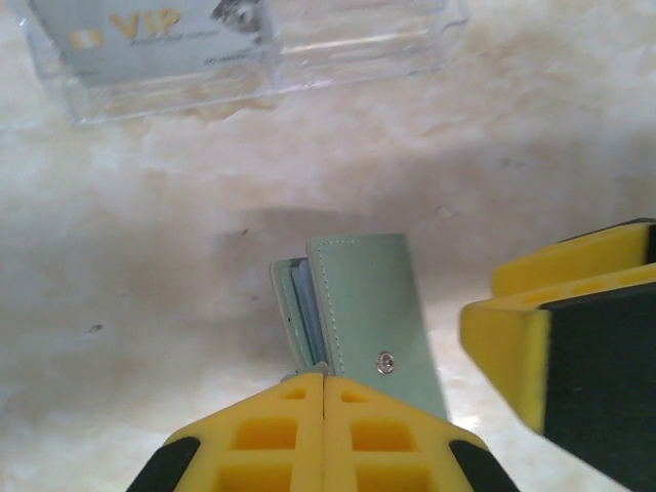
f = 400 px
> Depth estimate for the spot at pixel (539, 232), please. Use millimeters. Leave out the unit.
226
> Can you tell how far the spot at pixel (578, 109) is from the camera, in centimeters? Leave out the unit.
24.5
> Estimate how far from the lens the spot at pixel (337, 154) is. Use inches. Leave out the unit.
8.2
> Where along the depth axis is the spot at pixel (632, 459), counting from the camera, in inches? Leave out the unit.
3.7
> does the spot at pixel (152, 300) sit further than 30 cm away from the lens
No
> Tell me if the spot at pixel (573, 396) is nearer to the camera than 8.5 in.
Yes
